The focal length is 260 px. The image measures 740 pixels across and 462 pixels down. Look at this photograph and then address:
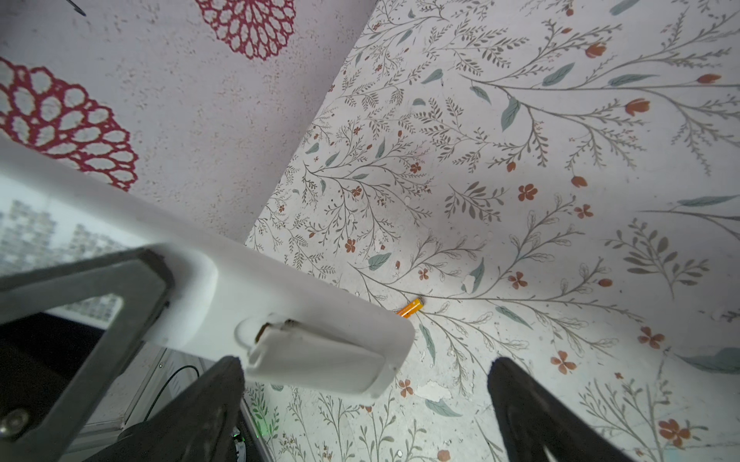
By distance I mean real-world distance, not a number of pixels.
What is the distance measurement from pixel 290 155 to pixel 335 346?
52.5 centimetres

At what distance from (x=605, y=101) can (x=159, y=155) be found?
0.586m

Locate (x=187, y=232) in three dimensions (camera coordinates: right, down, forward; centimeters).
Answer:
(-6.8, 0.3, 9.8)

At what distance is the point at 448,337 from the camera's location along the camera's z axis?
0.243 m

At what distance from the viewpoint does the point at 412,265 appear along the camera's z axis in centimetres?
28.6

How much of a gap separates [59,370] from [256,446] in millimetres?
300

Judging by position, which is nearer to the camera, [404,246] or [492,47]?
[404,246]

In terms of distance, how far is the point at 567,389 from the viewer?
189mm

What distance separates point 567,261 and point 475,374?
0.384ft

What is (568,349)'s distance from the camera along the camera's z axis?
0.195m

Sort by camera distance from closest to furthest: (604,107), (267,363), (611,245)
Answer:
(267,363) → (611,245) → (604,107)

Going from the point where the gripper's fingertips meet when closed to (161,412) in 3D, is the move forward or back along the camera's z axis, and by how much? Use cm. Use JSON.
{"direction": "back", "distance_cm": 2.7}

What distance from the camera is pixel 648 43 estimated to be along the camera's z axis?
0.762ft

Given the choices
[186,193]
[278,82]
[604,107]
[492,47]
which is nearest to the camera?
[604,107]

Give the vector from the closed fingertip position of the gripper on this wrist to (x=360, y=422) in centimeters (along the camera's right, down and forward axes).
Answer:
(-0.6, 13.8, 16.7)

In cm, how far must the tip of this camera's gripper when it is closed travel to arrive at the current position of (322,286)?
4.0

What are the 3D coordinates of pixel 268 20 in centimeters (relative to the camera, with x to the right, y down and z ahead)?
(-17.7, -34.1, 46.3)

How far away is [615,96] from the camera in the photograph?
233 millimetres

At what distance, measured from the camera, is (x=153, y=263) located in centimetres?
8.8

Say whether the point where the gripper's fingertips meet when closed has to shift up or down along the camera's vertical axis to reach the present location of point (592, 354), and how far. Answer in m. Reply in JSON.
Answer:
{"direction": "down", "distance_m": 0.038}

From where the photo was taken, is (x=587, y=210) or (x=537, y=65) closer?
(x=587, y=210)

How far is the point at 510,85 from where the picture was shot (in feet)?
0.960

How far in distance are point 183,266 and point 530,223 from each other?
10.22 inches

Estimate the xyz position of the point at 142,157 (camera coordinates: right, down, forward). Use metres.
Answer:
(-0.355, -0.098, 0.409)

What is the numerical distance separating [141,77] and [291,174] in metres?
0.245

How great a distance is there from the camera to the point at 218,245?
0.103 meters

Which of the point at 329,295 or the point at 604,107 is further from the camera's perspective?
the point at 604,107
